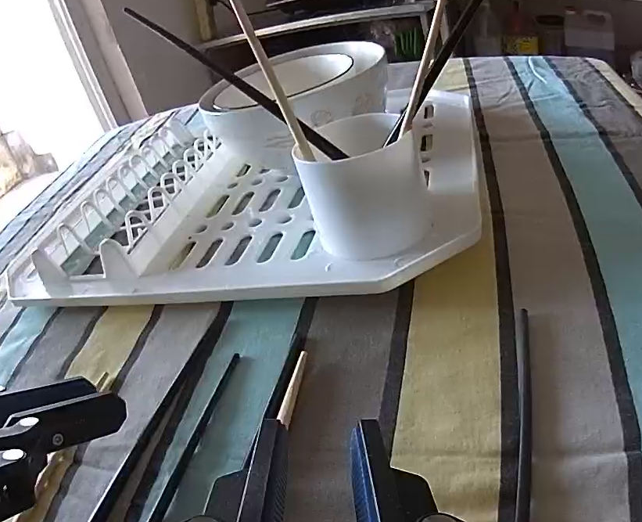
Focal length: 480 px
I'd like the distance from the camera to pixel column 80, row 273. Answer in a sentence. Pixel column 80, row 273 appears at a camera distance of 35.0 cm.
I'd like the distance from the camera to pixel column 103, row 383. Answer in a sentence. Pixel column 103, row 383 appears at a camera distance of 24.9 cm.
I'd like the distance from the camera to pixel column 468, row 232. Answer in a sentence. Pixel column 468, row 232 appears at a camera distance of 24.3 cm.
